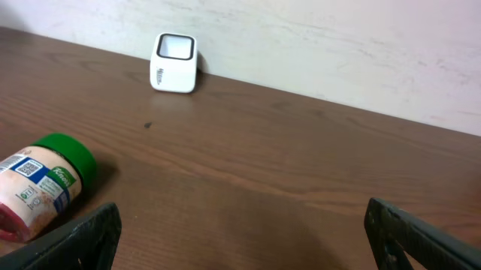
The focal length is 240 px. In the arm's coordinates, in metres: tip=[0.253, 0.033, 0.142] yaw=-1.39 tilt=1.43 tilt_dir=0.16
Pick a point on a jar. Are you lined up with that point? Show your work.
Jar: at (45, 188)
Going straight down, the gripper lands: below the image
Offset right in the image ≈ -0.152 m
Offset up in the image ≈ 0.085 m
Image right, in the arm's axes = (cos(yaw), sin(yaw)) = (cos(-1.39), sin(-1.39)) = (0.180, -0.984)
Image up, in the arm's axes = (-sin(yaw), cos(yaw)) = (0.984, 0.180)
Move = offset right · image right + offset up · image up = -0.152 · (0.180, -0.984) + 0.085 · (0.984, 0.180) = (0.056, 0.165) m
Target = tip + move = (0.253, 0.033) + (0.056, 0.165) = (0.309, 0.198) m
Length of the move = √(0.056² + 0.165²) = 0.174 m
Lined up (within 0.02 m)? 0.174 ≥ 0.02, so no
